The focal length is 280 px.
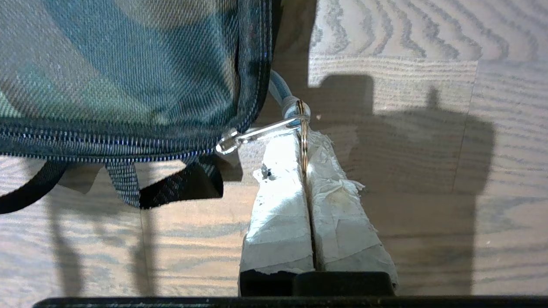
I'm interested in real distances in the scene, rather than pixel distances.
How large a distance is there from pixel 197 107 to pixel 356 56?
0.195 m

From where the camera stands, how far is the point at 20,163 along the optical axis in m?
0.287

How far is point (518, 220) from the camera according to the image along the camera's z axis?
289 mm

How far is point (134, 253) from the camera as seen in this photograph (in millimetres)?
311

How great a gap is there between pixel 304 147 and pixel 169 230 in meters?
0.246

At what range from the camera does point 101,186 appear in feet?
0.954

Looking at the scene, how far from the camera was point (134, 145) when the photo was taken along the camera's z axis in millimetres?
110

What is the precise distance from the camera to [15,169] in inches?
11.37

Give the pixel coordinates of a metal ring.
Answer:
(302,137)

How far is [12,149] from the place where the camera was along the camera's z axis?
0.361ft

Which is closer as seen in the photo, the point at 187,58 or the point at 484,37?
the point at 187,58

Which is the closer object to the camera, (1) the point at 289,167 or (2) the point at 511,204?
(1) the point at 289,167

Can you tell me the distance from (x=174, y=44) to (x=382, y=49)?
21.1 centimetres

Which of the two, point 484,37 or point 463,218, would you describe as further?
point 463,218

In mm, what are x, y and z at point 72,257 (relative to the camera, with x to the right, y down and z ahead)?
(-228, 117, 314)

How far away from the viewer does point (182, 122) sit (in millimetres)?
108

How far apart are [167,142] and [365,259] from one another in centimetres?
8.2

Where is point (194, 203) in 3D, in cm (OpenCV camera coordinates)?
(-8.4, 5.2, 29.4)
